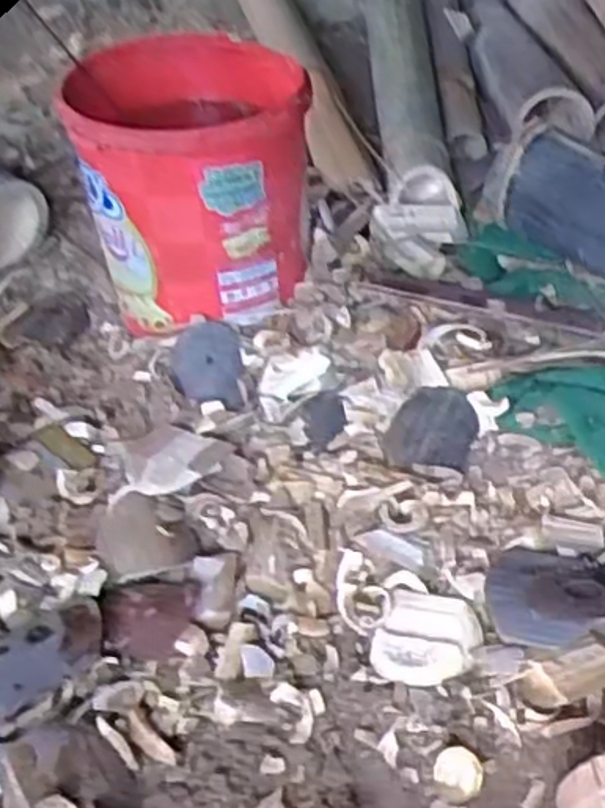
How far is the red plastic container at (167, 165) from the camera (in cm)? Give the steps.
Endpoints: (174, 32), (174, 331)
Actual size ≈ 18.7 cm
Apparent size = 331 − 32 = 299 px
Focal length ≈ 1000 px
Depth = focal length × actual size ÷ apparent size = 1000 × 18.7 ÷ 299 = 62.5 cm
